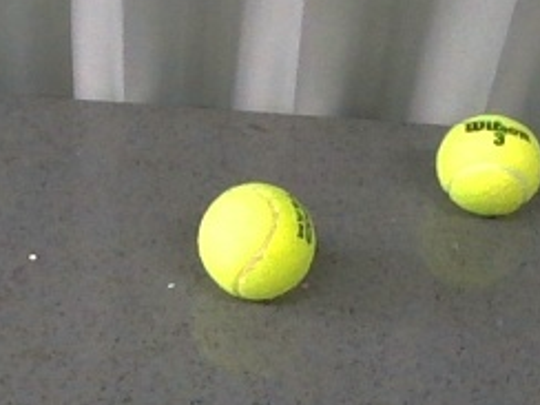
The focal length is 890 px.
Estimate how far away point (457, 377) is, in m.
0.473
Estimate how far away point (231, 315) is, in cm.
50.7
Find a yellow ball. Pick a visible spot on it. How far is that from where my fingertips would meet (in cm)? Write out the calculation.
Where the fingertips would meet: at (244, 340), depth ~ 10.2 cm
Yellow ball: at (490, 164), depth ~ 57.6 cm
Ahead = object depth - fingertip depth = 57.6 - 10.2 = 47.4 cm
Right of the fingertips ~ 20.2 cm
Down from the fingertips ~ -1.5 cm
Total distance = sqrt(ahead**2 + right**2 + down**2) = sqrt(47.4**2 + 20.2**2 + (-1.5)**2) = 51.5 cm
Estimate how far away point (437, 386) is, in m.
0.466
